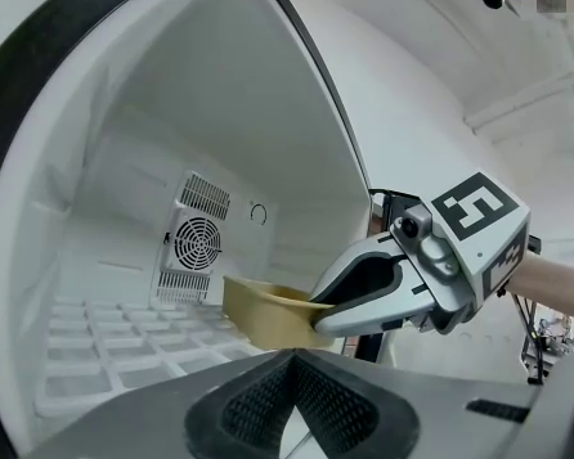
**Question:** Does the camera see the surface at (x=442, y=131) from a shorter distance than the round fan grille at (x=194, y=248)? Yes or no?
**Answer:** No

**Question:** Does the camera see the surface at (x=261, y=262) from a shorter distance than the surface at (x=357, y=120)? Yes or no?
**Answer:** Yes

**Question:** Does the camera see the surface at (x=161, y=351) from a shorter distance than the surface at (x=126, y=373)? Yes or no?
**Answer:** No

